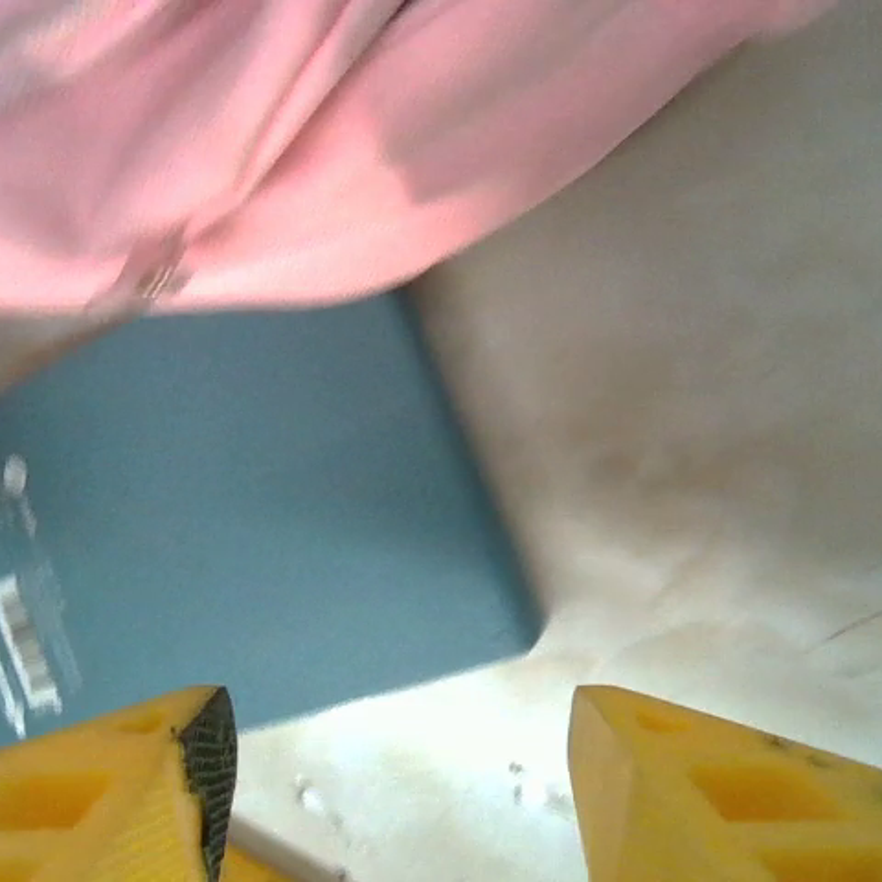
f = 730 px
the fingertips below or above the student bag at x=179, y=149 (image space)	below
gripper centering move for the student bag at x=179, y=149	3.0 cm left, 6.7 cm up
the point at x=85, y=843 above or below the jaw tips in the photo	below
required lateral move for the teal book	left
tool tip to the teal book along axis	5.8 cm
